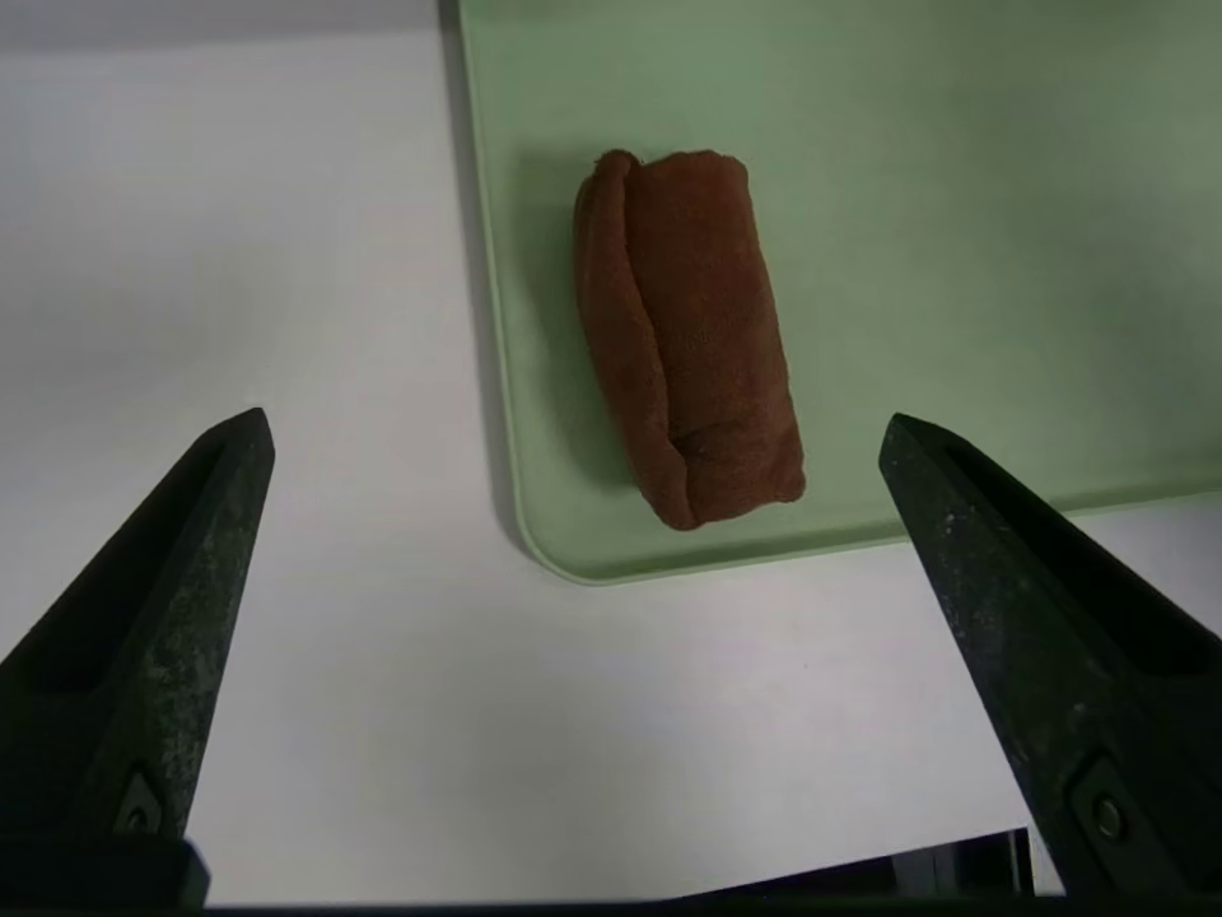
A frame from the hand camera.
Prompt: width of the towel, in mm? Format: JSON
Response: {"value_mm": 67}

Prompt: So how far away from us is the towel in this picture, in mm? Format: JSON
Response: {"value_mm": 278}

Prompt: Looking at this picture, how long is the towel, in mm? Format: JSON
Response: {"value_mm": 126}

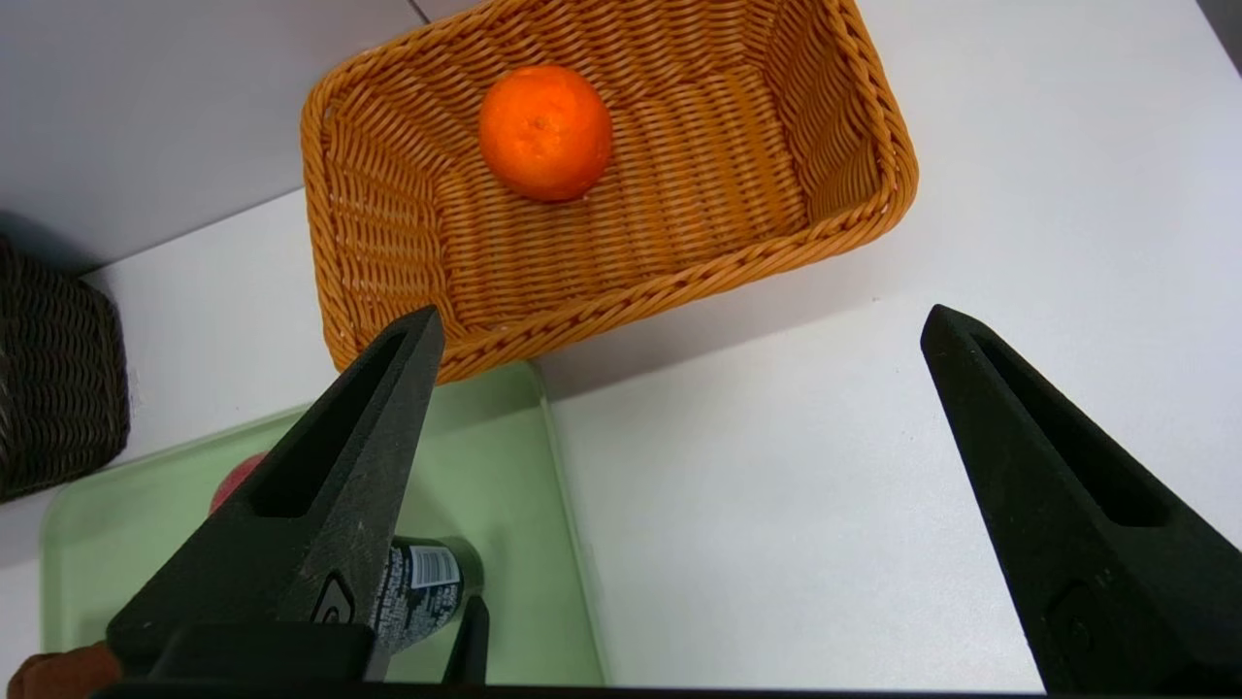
Prompt: width of the orange, in mm? Format: JSON
Response: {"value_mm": 71}

Prompt: So how far away from us is the orange in this picture, in mm? Format: JSON
Response: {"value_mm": 322}

